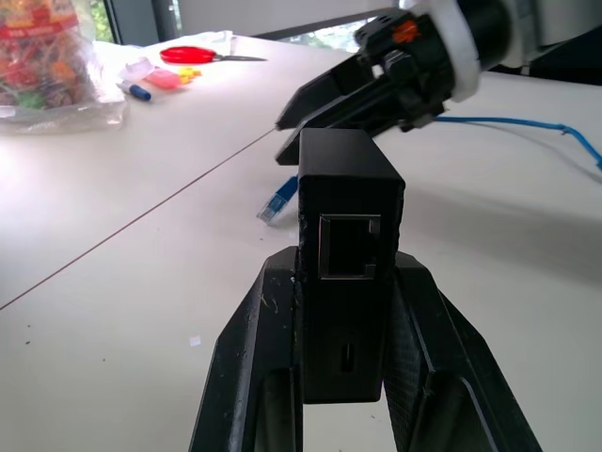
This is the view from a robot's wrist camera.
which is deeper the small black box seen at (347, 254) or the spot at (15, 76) spot at (15, 76)
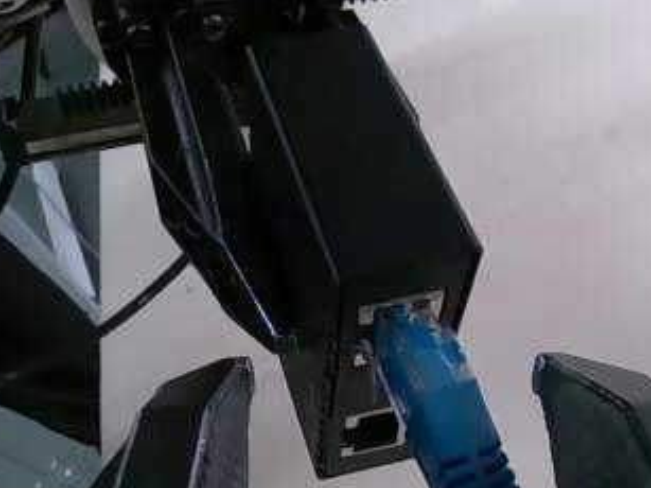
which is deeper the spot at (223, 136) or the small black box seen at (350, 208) spot at (223, 136)
